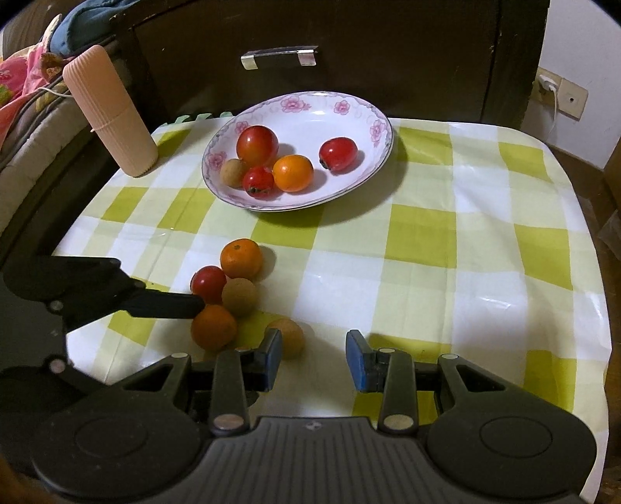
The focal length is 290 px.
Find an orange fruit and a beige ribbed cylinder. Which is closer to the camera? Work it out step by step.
Orange fruit: at (292, 172), depth ~ 23.4 cm
Beige ribbed cylinder: at (96, 86), depth ~ 20.0 cm
Compare the depths: 20.0 < 23.4
Closer to the camera: beige ribbed cylinder
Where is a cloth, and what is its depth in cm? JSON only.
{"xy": [464, 249], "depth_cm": 20.6}
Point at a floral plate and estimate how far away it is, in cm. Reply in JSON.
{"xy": [305, 119], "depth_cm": 30.3}
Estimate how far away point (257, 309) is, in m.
0.213
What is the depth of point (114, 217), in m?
0.294
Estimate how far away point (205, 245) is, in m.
0.251
